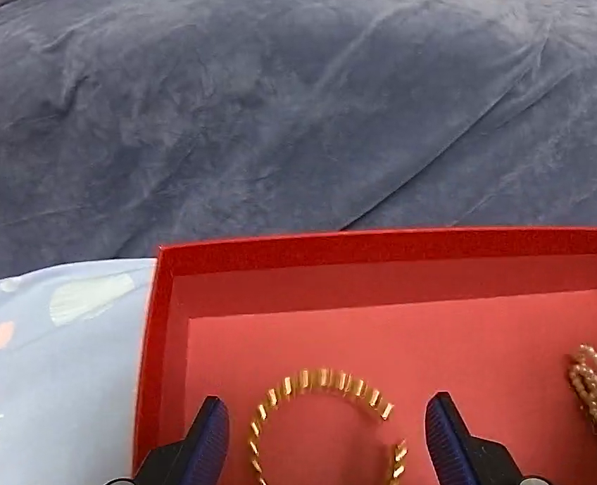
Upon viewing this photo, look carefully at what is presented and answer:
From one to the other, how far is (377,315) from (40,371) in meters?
0.164

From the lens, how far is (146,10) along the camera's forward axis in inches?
21.18

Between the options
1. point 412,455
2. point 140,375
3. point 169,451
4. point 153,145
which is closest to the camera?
point 169,451

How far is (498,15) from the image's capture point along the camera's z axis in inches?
22.45

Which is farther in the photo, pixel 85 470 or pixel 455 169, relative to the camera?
pixel 455 169

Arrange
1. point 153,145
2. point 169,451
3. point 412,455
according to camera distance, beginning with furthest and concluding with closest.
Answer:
1. point 153,145
2. point 412,455
3. point 169,451

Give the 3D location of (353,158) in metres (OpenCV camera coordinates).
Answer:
(0.077, -0.121, 0.616)

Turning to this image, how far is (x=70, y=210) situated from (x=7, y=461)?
22.65 inches

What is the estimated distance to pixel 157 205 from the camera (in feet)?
2.117

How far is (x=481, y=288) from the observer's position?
7.75 inches

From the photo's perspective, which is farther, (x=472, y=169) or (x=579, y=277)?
(x=472, y=169)

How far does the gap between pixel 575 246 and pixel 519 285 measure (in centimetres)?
3.5

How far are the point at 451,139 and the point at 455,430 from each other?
0.582 m

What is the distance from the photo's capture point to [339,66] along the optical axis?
552mm

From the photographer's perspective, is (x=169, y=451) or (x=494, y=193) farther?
(x=494, y=193)

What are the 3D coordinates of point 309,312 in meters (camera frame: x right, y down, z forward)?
(0.005, 0.032, 0.198)

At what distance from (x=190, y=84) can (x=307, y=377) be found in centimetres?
48.8

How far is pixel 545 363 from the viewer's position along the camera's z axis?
179 mm

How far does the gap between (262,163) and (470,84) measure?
0.320 metres

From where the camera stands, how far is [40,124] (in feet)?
1.824

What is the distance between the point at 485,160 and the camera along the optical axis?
0.624 metres

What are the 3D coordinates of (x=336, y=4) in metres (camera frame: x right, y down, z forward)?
(0.046, -0.331, 0.539)

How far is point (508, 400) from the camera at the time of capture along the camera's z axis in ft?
0.549
